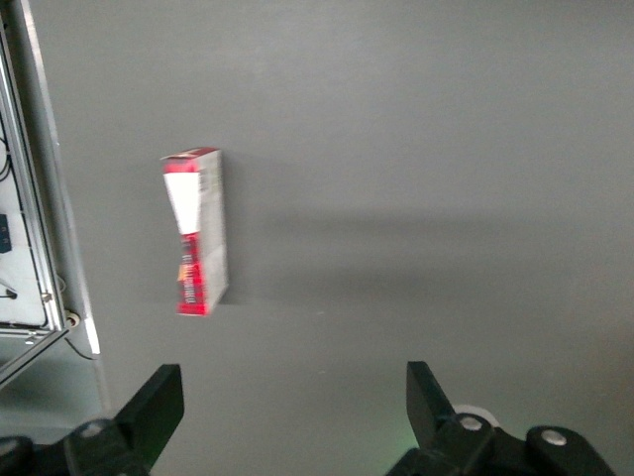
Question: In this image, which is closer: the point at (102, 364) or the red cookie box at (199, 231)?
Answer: The red cookie box at (199, 231) is closer.

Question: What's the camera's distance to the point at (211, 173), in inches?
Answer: Looks like 20.2 inches.

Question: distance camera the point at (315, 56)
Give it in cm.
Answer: The camera is 49.8 centimetres from the point at (315, 56).

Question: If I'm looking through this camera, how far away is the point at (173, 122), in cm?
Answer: Looks like 53.5 centimetres.

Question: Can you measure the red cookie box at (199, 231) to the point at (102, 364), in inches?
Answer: Looks like 14.8 inches.

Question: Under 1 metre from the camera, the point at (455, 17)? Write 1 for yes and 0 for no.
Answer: 1

